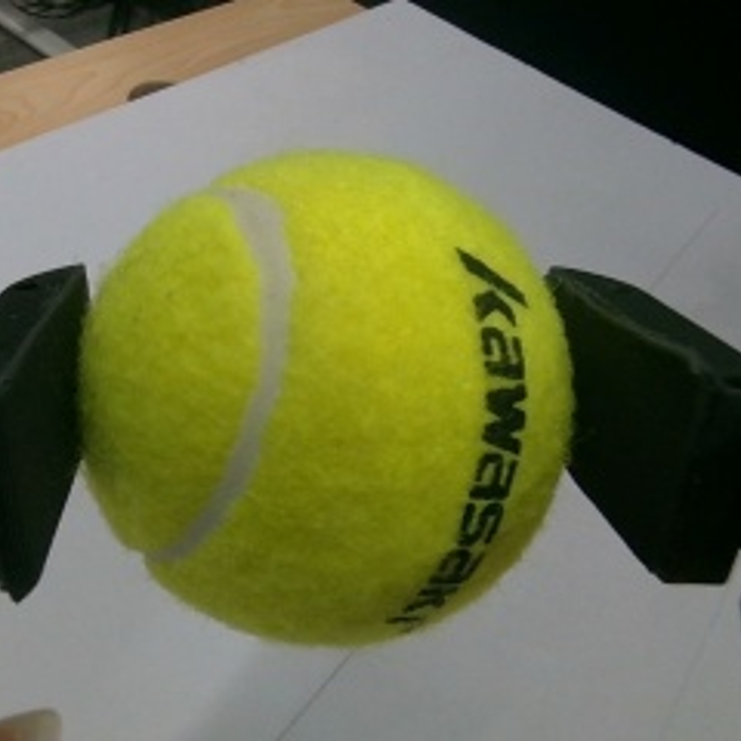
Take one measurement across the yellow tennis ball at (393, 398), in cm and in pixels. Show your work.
Actual size ≈ 6.7 cm
Edge pixels: (81, 398), (572, 398)
Apparent size = 572 - 81 = 491 px
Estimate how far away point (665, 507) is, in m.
0.083
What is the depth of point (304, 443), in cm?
7.7
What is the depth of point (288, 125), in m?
0.419
